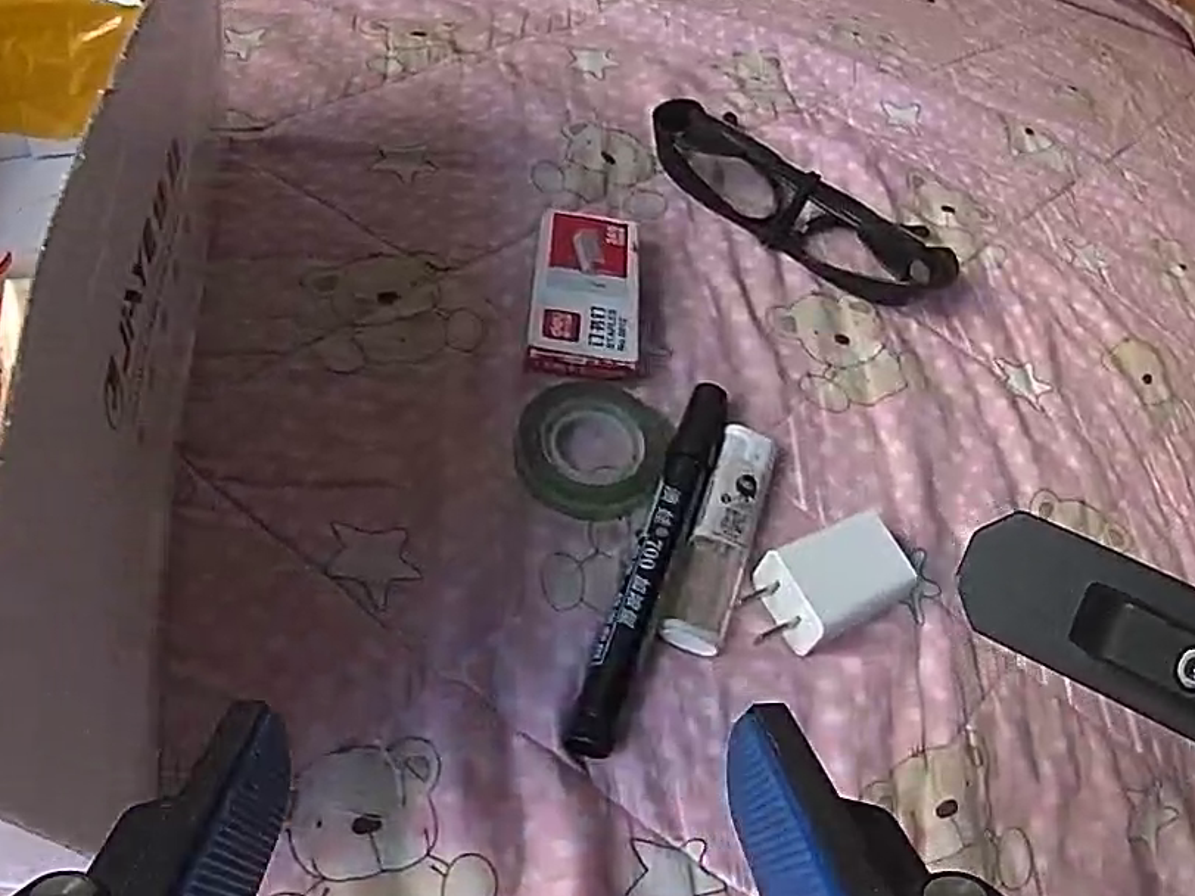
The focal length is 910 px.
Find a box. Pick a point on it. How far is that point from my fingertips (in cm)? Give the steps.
Where the fingertips would meet: at (505, 719), depth ≈ 13.1 cm
Box: at (584, 271), depth ≈ 32.0 cm
Forward = object depth − fingertip depth = 32.0 − 13.1 = 18.9 cm
Right of the fingertips ≈ 2.8 cm
Down from the fingertips ≈ -11.1 cm
Distance = √(forward² + right² + down²) = √(18.9² + 2.8² + (-11.1)²) = 22.1 cm
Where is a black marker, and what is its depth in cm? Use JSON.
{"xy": [593, 724], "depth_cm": 24.0}
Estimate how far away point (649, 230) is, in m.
0.359
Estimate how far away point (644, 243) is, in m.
0.354
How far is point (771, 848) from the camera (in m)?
0.097
